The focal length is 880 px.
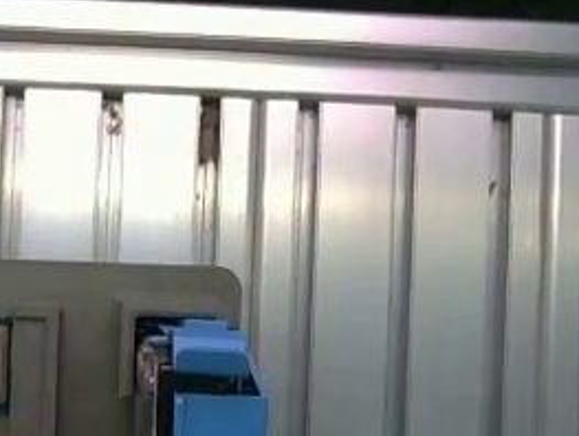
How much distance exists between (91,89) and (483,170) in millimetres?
164

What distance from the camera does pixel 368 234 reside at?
0.368 metres

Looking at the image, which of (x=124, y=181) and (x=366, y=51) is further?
(x=366, y=51)

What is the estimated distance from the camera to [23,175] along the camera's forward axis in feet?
1.122

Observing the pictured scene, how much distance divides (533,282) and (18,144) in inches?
8.61

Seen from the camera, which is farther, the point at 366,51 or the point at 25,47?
the point at 366,51

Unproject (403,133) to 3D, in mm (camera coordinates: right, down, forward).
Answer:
(46, -35, 378)

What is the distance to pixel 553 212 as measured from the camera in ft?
1.260

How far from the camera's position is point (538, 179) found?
1.259 ft

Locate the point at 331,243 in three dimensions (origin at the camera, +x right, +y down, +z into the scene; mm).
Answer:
(16, 11, 365)

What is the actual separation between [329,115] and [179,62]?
0.065 metres

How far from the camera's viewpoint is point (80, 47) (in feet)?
1.155

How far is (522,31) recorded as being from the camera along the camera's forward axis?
0.384 m

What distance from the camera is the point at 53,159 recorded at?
0.345 meters

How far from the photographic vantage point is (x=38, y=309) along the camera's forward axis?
32.2 centimetres

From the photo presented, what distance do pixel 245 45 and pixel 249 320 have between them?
0.368 ft

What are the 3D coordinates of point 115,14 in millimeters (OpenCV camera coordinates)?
(-71, -83, 353)

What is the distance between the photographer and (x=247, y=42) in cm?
36.3

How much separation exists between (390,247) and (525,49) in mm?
98

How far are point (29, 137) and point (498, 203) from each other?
195 mm
